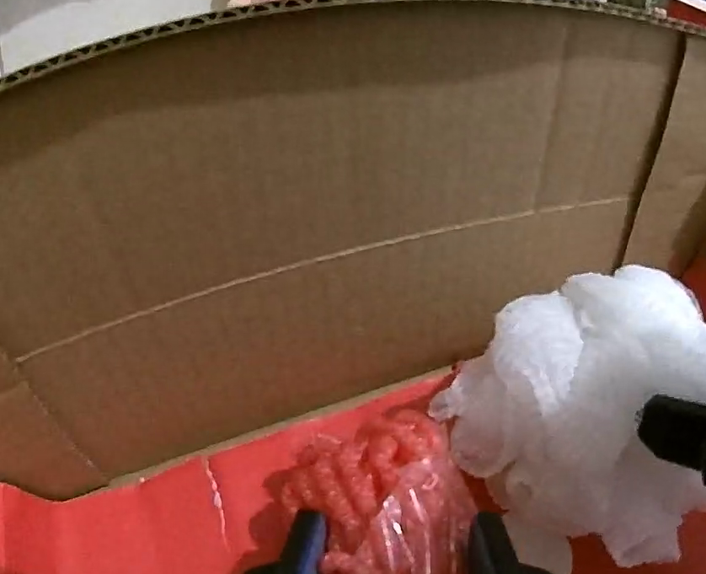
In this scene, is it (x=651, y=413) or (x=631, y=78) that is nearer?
(x=651, y=413)

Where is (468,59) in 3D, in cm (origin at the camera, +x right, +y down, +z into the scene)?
(2.7, -5.8, 11.9)

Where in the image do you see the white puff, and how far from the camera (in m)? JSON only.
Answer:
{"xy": [591, 418], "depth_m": 0.114}

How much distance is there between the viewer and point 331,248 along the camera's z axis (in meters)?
0.143

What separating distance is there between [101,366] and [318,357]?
0.229 feet

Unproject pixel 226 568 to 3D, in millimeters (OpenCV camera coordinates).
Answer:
(-43, 87, 143)

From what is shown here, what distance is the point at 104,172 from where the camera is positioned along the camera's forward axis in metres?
0.105

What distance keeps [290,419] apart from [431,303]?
0.217 ft

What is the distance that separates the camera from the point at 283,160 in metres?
0.121

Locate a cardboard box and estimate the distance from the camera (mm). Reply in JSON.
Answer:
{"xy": [263, 181], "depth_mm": 122}

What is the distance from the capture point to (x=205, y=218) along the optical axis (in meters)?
0.122

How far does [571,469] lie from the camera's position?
114 millimetres

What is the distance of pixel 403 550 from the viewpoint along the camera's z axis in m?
0.096

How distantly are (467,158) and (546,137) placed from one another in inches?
1.08

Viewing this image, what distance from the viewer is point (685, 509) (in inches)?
4.23

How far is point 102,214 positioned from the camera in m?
0.110

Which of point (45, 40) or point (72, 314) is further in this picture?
point (45, 40)

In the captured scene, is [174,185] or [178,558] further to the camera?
[178,558]

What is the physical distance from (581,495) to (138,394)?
131 millimetres
